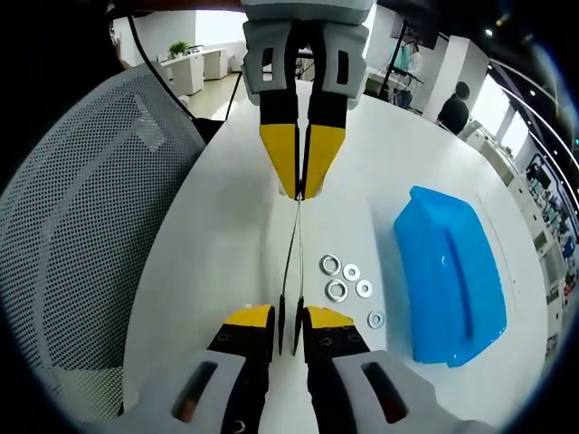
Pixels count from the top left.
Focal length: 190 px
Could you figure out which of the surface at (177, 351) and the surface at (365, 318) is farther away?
surface at (365, 318)
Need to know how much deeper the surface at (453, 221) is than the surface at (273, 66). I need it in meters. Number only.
0.099
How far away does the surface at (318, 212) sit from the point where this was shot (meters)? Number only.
0.190
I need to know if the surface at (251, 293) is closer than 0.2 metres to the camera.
yes
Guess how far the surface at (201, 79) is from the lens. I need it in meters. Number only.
2.309
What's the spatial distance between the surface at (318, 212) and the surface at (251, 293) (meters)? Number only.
0.102
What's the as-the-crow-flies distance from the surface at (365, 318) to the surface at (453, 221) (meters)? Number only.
0.181
